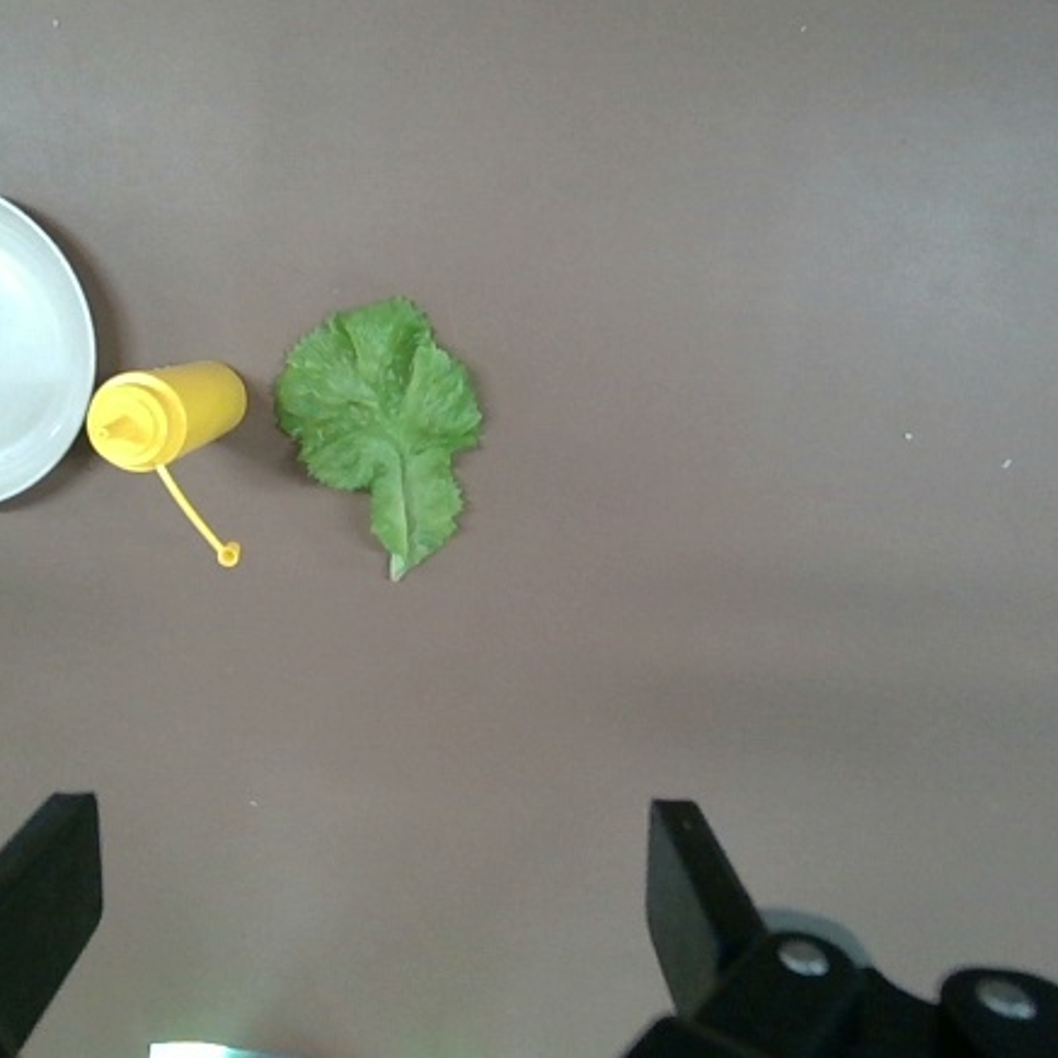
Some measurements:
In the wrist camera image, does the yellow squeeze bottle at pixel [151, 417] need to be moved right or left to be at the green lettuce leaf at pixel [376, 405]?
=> right
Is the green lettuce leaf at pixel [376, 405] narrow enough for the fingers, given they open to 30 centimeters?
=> Yes
